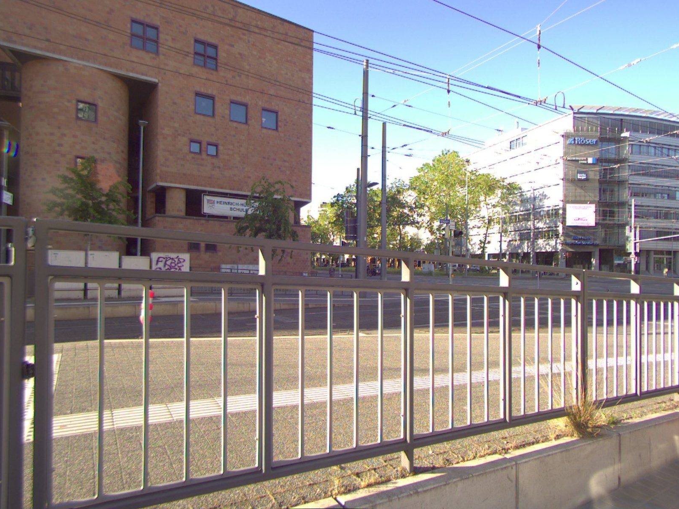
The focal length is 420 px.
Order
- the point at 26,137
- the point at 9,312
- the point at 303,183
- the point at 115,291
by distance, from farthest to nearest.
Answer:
the point at 303,183, the point at 26,137, the point at 115,291, the point at 9,312

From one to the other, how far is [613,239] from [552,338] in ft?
237

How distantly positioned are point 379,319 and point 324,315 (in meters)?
1.40

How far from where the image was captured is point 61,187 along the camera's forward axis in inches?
785

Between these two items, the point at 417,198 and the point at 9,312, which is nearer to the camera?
the point at 9,312

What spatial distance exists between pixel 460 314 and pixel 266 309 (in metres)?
5.27

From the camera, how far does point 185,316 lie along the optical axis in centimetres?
992

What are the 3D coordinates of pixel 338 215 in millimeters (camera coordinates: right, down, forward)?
(-265, -6071, 67969)

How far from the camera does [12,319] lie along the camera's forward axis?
29.0 ft

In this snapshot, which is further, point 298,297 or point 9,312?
point 298,297

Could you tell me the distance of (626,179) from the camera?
222 feet

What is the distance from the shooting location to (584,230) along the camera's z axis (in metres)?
67.7

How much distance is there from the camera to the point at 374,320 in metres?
9.72

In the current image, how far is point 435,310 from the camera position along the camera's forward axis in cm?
1200

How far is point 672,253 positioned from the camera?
71.1 m

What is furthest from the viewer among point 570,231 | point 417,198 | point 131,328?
point 570,231

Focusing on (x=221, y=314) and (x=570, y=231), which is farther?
(x=570, y=231)

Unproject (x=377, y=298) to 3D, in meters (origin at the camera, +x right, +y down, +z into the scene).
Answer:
(1.37, 1.56, 15.28)

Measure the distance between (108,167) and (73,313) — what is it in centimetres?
2016

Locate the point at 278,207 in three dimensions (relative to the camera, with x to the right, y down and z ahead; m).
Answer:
(-3.79, -2.76, 25.61)

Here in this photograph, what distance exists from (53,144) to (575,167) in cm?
6824

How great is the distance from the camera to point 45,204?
67.1 ft

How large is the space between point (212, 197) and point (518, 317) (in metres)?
24.3
